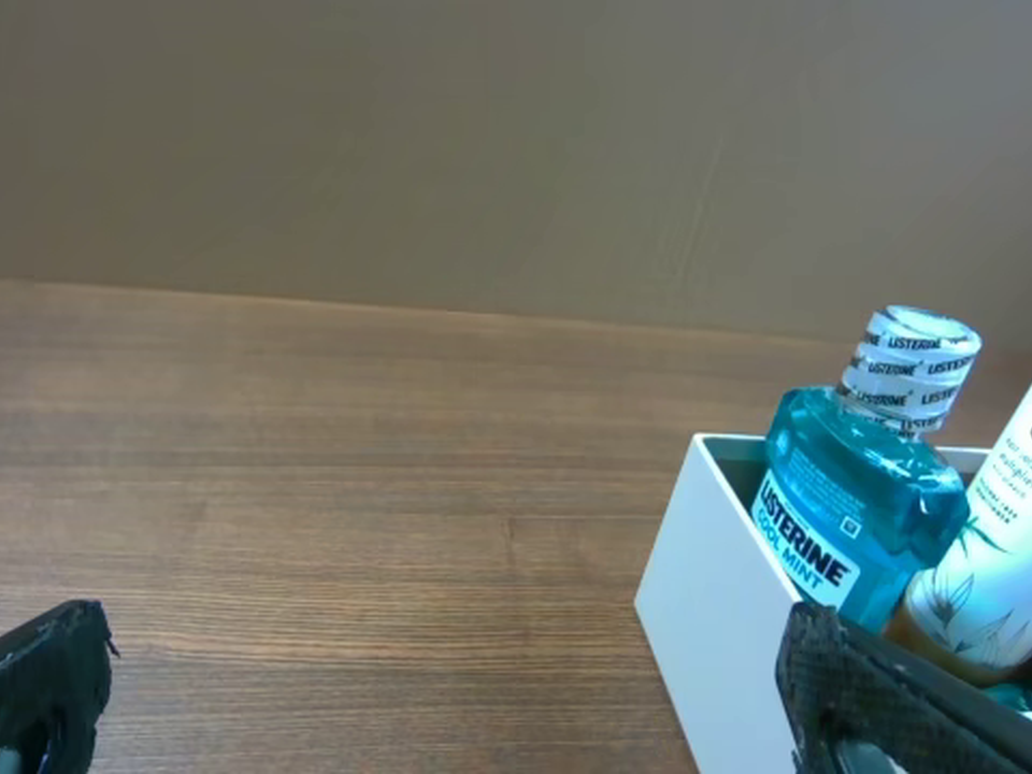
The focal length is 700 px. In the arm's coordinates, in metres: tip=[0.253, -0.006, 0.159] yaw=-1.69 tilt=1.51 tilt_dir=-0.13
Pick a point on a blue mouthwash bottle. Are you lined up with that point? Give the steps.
Blue mouthwash bottle: at (861, 506)
Where the gripper would land if it went straight down: below the picture
Gap right in the picture: about 0.146 m
Gap up in the picture: about 0.116 m
Picture right, in the arm's axes = (cos(yaw), sin(yaw)) = (cos(-1.69), sin(-1.69)) = (-0.119, -0.993)
Picture up, in the arm's axes = (-sin(yaw), cos(yaw)) = (0.993, -0.119)
Move = gap right * picture right + gap up * picture up = 0.146 * (-0.119, -0.993) + 0.116 * (0.993, -0.119) = (0.098, -0.159) m
Target = tip + move = (0.253, -0.006) + (0.098, -0.159) = (0.351, -0.165) m
Length of the move = sqrt(0.098^2 + (-0.159)^2) = 0.187 m
Lined up (within 0.02 m)? 0.187 >= 0.02, so no
